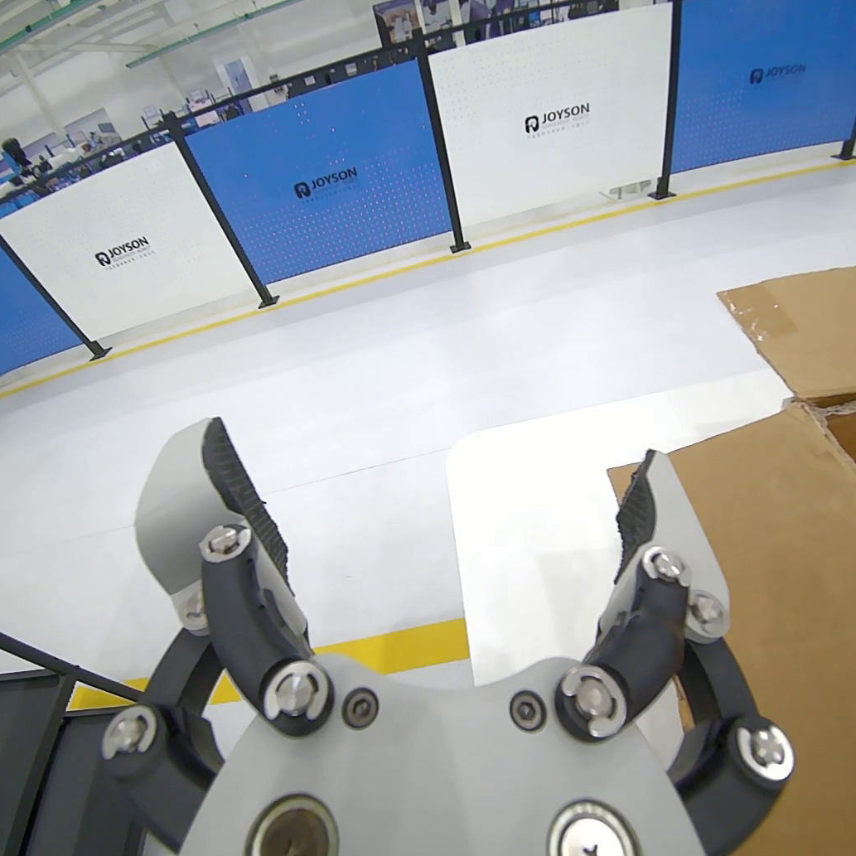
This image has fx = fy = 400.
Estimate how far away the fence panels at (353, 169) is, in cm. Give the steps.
True size ≈ 140.0 cm
Opposite edges: (226, 219), (434, 138)
Size in pixels = √((434 - 226)² + (219 - 138)²) = 223 px
Depth = focal length × true size / size in pixels = 400 × 140.0 / 223 = 251.1 cm
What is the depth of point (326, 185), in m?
2.43
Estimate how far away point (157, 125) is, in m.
2.13
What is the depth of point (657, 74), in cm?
219.0
